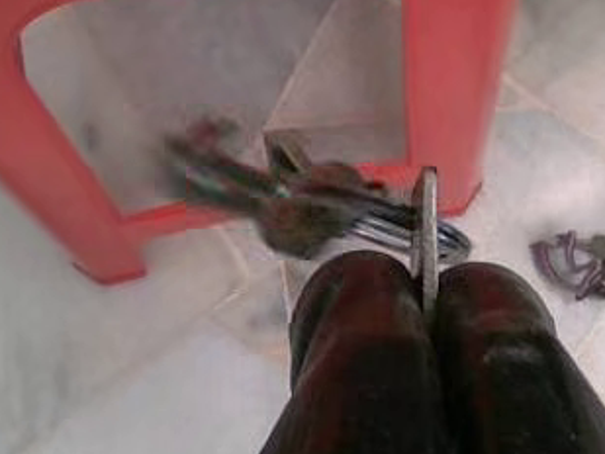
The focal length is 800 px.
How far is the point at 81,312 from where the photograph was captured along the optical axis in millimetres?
658

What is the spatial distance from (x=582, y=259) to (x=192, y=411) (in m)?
0.341

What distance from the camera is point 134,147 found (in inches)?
26.83

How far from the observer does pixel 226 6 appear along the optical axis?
700 millimetres

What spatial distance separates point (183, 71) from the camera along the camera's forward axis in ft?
2.268

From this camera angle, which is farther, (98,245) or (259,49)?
(259,49)

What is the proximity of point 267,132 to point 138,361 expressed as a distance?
21.7 cm

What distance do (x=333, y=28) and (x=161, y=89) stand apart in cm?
15.7

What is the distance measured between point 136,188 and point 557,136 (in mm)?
360

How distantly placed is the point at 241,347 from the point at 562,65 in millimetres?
368

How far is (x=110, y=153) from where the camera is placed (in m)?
0.682

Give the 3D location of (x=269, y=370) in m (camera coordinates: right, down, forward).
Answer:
(-0.026, 0.117, 0.639)

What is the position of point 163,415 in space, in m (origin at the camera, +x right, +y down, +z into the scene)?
(-0.110, 0.151, 0.638)

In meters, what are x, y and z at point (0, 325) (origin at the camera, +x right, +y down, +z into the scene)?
(-0.243, 0.081, 0.661)

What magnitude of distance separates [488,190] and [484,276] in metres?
0.550

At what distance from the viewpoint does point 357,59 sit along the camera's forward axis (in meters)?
0.685

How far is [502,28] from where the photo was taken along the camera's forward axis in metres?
0.381

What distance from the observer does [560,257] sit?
638 mm

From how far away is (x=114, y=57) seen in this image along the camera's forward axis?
69.7 centimetres

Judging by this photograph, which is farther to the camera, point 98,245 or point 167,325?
point 167,325
